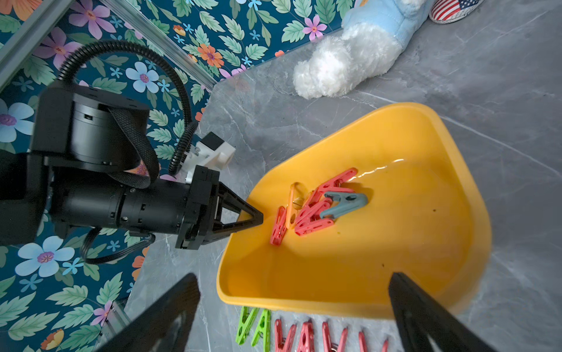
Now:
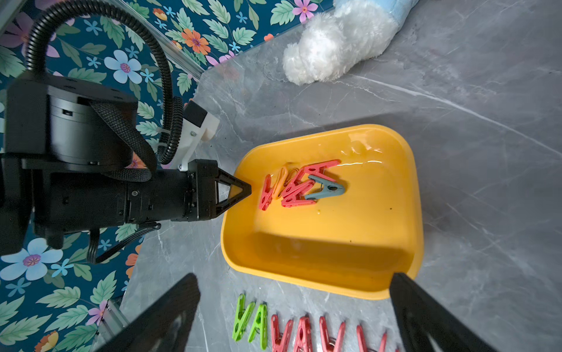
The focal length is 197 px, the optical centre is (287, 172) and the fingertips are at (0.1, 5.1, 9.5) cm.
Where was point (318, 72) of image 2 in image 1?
[327, 89]
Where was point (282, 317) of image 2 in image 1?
[286, 322]
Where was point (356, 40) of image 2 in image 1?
[362, 60]
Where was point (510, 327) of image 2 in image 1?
[508, 337]
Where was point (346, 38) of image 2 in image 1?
[353, 59]
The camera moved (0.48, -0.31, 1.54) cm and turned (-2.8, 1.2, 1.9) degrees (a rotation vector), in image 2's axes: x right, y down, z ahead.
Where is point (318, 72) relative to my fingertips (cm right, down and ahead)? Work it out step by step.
Match in image 1: (327, 89)
Lens distortion: small
Without the rotation = (327, 89) rotated by (2.8, -1.2, -1.9) degrees = (321, 77)
Disparity in y = 77 - 72 = 5 px, too small to triangulate
Depth by eye: about 24.6 cm
Right of the camera: about 3.9 cm
Down from the camera: about -11.6 cm
From the fingertips = (right, down, depth) - fingertips = (3.9, -11.6, 24.6) - (0.1, 5.1, 9.5) = (3.8, -16.7, 15.1) cm
Would the fingertips close on that exact spot? no
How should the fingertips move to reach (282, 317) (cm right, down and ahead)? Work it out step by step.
Match in image 1: (286, 322)
Lens distortion: small
Without the rotation = (286, 322) rotated by (2.8, -1.2, -1.9) degrees = (287, 307)
Disparity in y = 307 - 317 = -10 px
Pixels from centre = 307 - 172 = 135 px
Depth = (focal length * move down - pixels from centre * move ahead) / disparity = (197 * (-0.31) - 135 * 1.54) / (-10) = (-61.07 - 207.9) / (-10) = -268.97 / (-10) = 26.9 cm
Right of the camera: about -0.7 cm
Down from the camera: about 18.5 cm
From the fingertips = (right, down, depth) - fingertips = (-0.7, 18.5, 26.9) - (0.1, 5.1, 9.5) = (-0.8, 13.4, 17.4) cm
Would the fingertips close on that exact spot? no
